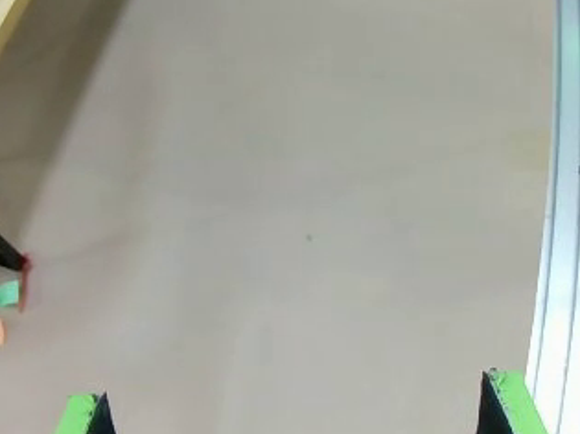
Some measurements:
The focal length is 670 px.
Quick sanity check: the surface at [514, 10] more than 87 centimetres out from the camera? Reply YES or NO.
NO
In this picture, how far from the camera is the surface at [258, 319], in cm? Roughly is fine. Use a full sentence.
The distance between the lens and the surface at [258, 319] is 48 centimetres.
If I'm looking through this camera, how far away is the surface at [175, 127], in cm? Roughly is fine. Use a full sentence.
Measured from the camera, the surface at [175, 127] is 55 centimetres away.
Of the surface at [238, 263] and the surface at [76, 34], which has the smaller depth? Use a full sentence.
Looking at the surface at [238, 263] and the surface at [76, 34], what sits nearer the lens is the surface at [238, 263].
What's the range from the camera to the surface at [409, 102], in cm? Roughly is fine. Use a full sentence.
The photo places the surface at [409, 102] at a depth of 56 centimetres.
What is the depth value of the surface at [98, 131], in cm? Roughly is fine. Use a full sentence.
From where the picture was taken, the surface at [98, 131] is about 55 centimetres away.
